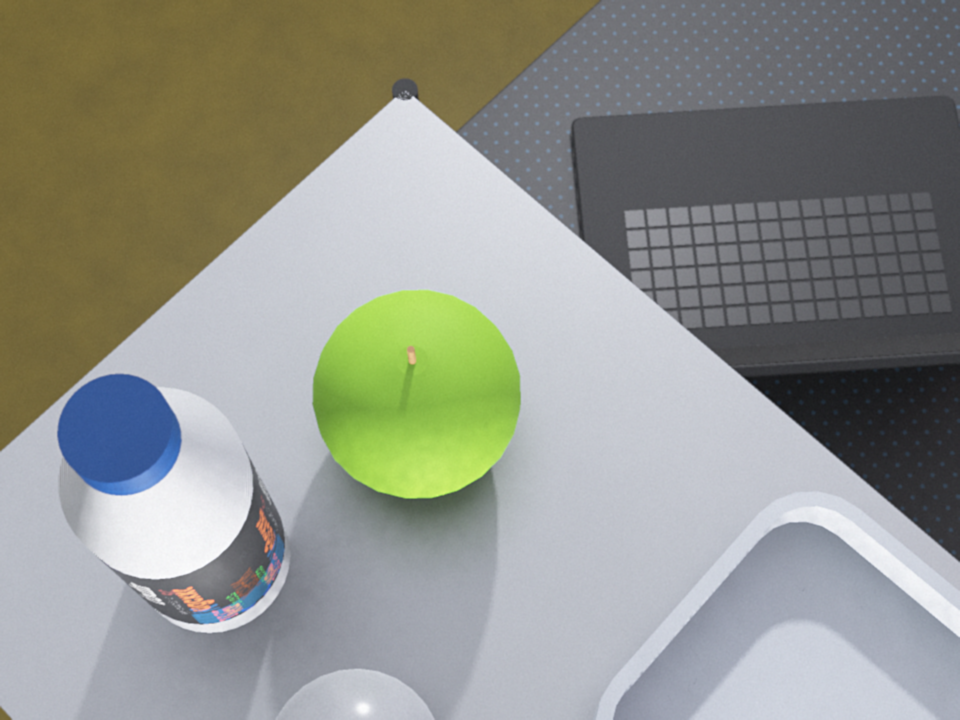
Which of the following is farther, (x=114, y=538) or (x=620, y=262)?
(x=620, y=262)

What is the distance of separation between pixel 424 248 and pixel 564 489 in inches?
4.26

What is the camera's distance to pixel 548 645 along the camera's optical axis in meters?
0.52

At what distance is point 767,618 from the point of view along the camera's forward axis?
51.8 cm

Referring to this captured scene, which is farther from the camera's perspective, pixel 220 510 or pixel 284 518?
pixel 284 518

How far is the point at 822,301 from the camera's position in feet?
4.11

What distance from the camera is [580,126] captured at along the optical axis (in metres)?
1.31

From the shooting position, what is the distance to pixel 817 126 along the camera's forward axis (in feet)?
4.30

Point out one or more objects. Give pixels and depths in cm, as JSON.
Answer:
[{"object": "laptop", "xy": [786, 228], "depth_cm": 127.6}]

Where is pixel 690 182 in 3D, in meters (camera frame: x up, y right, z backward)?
(0.153, 0.182, -1.293)

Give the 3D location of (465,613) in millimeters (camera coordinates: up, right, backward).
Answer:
(-88, -5, -522)

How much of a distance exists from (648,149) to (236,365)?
2.649ft

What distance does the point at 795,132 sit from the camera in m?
1.31

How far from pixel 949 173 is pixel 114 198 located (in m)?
1.14

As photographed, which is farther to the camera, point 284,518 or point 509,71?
point 509,71

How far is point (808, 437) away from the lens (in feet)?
1.78

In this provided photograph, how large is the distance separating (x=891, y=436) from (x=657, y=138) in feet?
1.07

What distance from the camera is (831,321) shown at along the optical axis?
1247 mm
